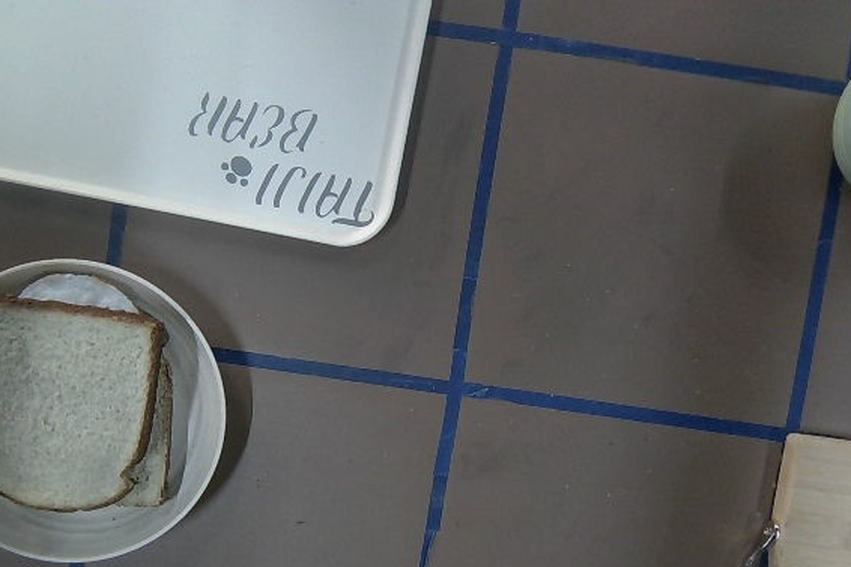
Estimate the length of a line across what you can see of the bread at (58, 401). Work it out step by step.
Physical size ≈ 13.7 cm
Edge pixels: (43, 507), (72, 306)
Size in pixels = √((72 - 43)² + (507 - 306)²) = 203 px
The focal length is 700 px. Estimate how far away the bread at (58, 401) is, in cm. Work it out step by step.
Distance = focal length × physical size / size in pixels = 700 × 13.7 / 203 = 47.2 cm
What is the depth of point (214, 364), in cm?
46.2
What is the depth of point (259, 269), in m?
0.479
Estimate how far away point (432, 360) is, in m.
0.483
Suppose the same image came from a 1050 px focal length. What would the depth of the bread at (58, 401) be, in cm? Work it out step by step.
Distance = focal length × physical size / size in pixels = 1050 × 13.7 / 203 = 70.9 cm
